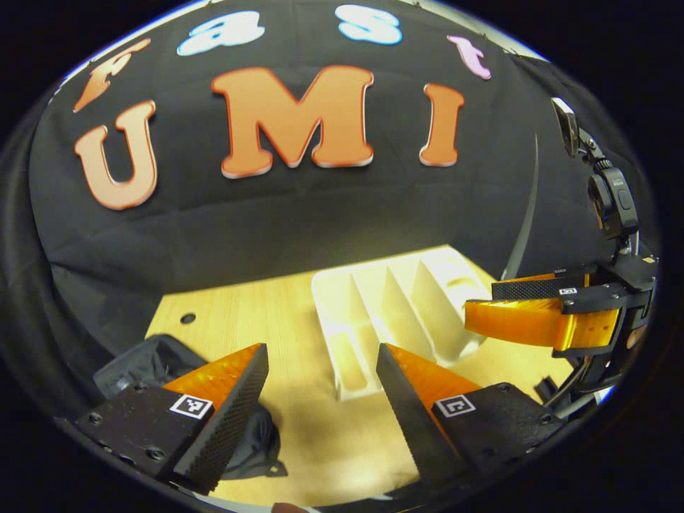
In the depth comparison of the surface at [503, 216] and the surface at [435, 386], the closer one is the surface at [435, 386].
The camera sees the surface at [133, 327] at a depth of 548 mm.
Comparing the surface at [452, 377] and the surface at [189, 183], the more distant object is the surface at [189, 183].
